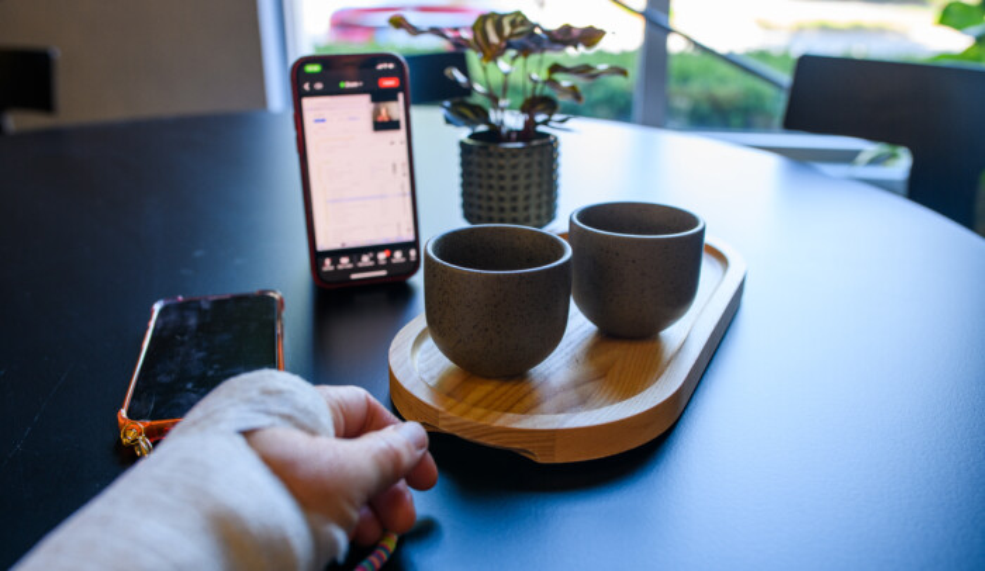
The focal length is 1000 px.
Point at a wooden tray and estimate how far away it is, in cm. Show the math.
Location: (573, 381)
Endpoints: (407, 418), (716, 345)
Size in pixels = √((716 - 407)² + (418 - 345)²) = 318 px
True size ≈ 17.4 cm
Depth = focal length × true size / size in pixels = 1000 × 17.4 / 318 = 54.7 cm
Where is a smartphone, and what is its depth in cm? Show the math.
Location: (356, 166)
Endpoints: (345, 56), (367, 281)
Size in pixels = √((367 - 345)² + (281 - 56)²) = 226 px
True size ≈ 16.0 cm
Depth = focal length × true size / size in pixels = 1000 × 16.0 / 226 = 70.8 cm
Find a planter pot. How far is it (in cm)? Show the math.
Location: (510, 180)
Endpoints: (462, 173), (556, 187)
Size in pixels = √((556 - 462)² + (187 - 173)²) = 95 px
True size ≈ 7.2 cm
Depth = focal length × true size / size in pixels = 1000 × 7.2 / 95 = 75.8 cm
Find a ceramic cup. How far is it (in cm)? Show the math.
Location: (497, 296)
Endpoints: (486, 376), (505, 225)
Size in pixels = √((505 - 486)² + (376 - 225)²) = 152 px
True size ≈ 8.1 cm
Depth = focal length × true size / size in pixels = 1000 × 8.1 / 152 = 53.3 cm
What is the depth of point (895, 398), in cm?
55.8
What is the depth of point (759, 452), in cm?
51.6
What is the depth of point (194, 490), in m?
0.395
